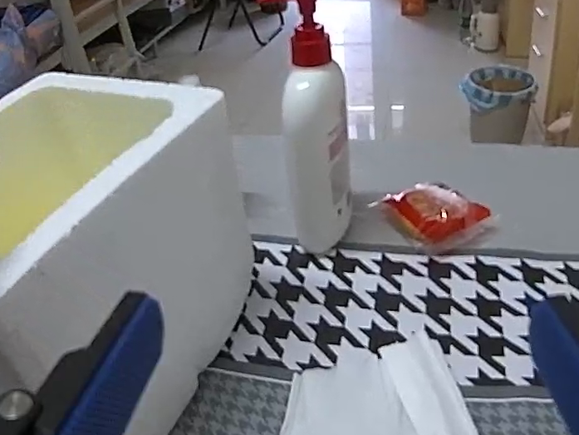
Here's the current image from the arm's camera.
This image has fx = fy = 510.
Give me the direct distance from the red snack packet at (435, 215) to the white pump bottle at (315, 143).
0.115 m
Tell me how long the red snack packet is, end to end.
0.079 m
